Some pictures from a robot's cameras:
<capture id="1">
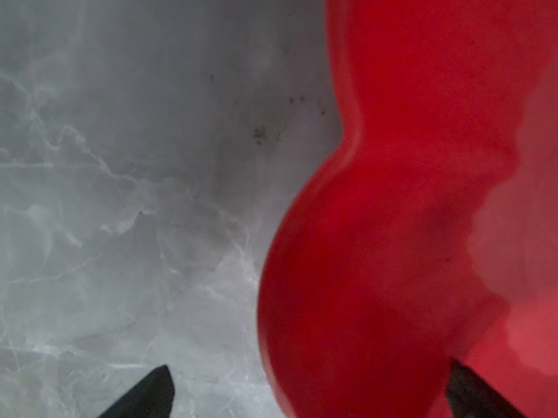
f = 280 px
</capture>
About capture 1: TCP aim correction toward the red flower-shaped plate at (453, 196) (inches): right by 1.9 / up by 2.1
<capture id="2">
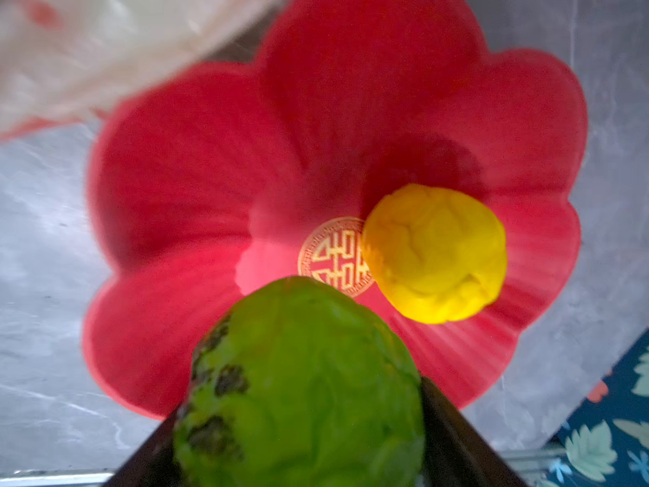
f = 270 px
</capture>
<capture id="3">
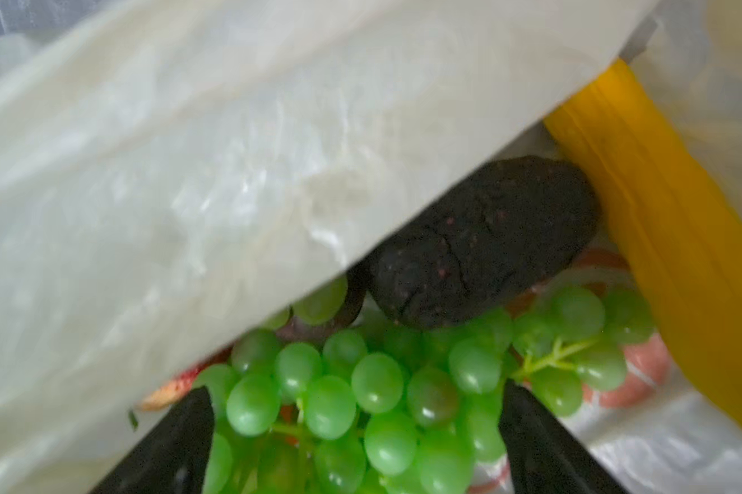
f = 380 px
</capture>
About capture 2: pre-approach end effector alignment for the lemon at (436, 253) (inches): right by 2.2 / up by 1.1
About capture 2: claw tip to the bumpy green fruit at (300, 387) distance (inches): 1.7
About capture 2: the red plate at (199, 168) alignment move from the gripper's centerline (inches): left by 1.9 / up by 2.3
